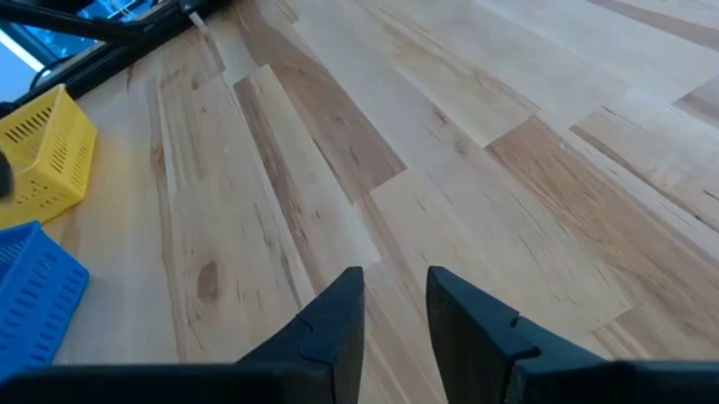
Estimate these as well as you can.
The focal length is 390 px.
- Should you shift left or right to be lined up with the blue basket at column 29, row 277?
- left
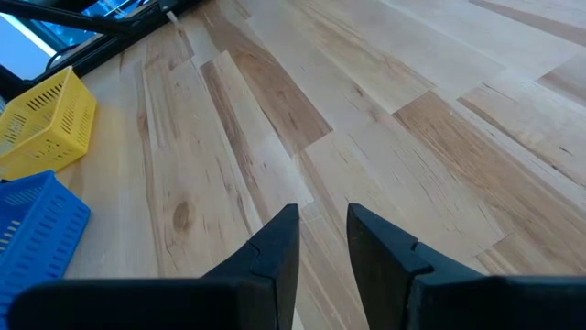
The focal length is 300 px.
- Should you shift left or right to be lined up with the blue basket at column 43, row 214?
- left
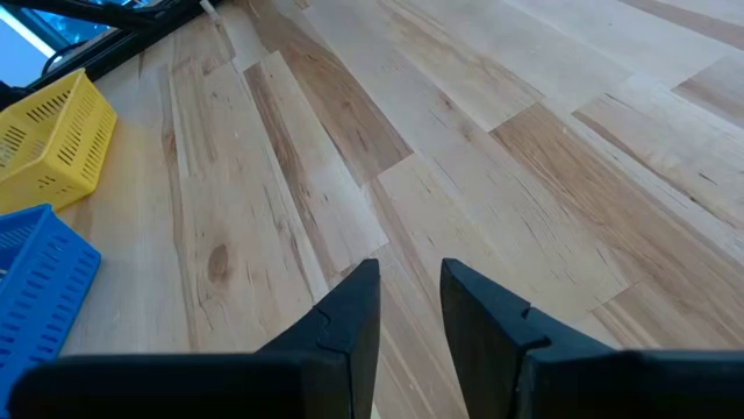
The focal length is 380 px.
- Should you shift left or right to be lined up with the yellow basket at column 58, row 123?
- left
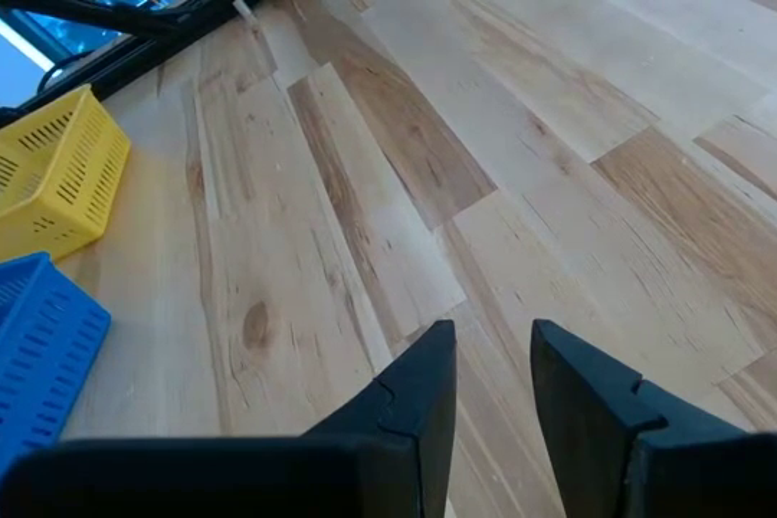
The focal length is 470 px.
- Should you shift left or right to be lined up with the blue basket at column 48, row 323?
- left
